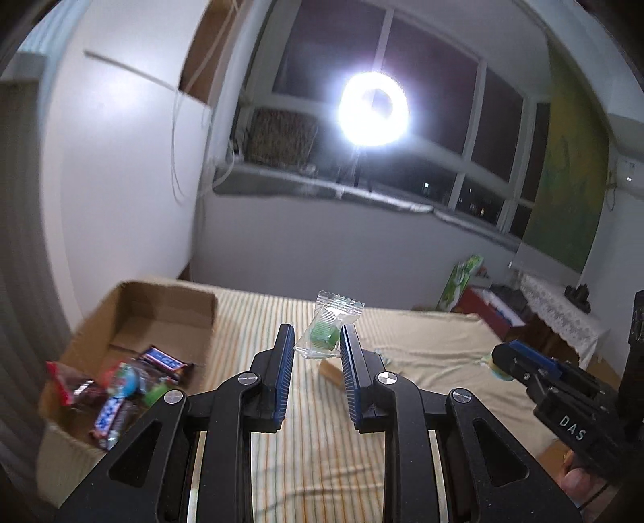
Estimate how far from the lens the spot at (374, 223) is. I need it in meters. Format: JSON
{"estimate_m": 0.871}
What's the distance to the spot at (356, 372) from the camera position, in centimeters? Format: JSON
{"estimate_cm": 7.9}
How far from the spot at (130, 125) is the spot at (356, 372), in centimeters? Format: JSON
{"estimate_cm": 43.6}
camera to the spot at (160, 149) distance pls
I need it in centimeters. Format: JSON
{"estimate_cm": 39.2}
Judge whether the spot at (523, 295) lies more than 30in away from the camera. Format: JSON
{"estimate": true}
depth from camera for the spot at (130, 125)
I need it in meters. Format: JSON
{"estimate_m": 0.255}
